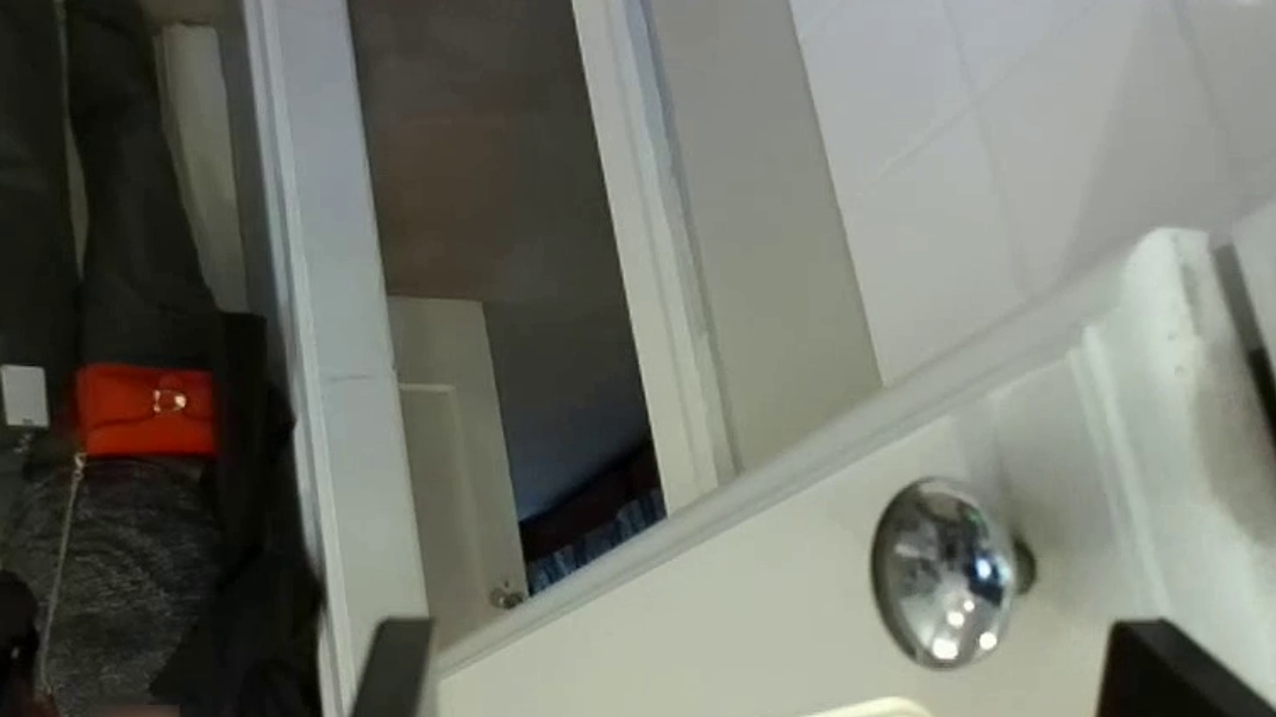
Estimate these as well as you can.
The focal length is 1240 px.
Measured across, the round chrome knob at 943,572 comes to 2.9 centimeters.
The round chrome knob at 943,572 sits 20.5 centimeters from the camera.
